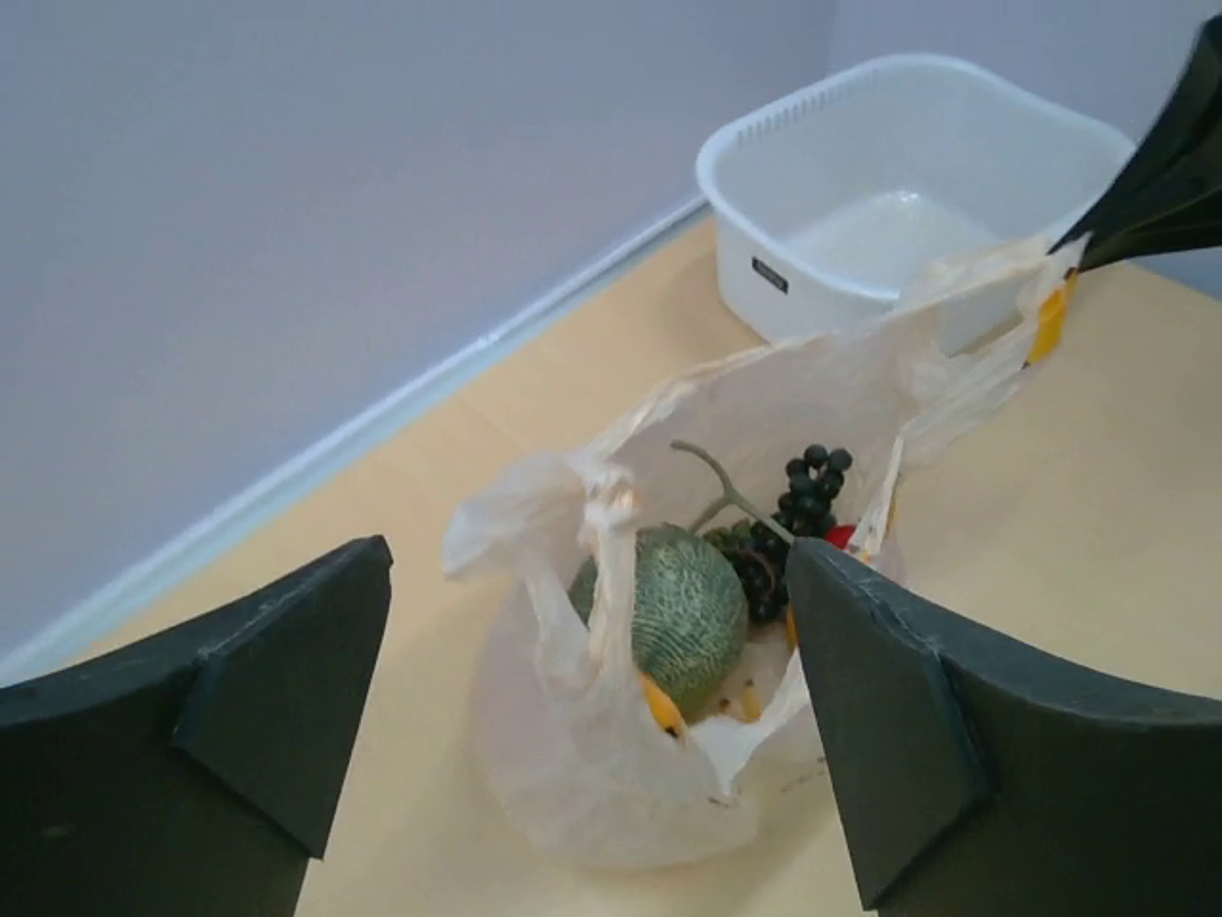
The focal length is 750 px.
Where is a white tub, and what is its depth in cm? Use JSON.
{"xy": [821, 287], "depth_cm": 57.1}
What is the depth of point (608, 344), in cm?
72.8
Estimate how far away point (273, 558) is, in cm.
61.4
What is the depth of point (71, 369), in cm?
48.7
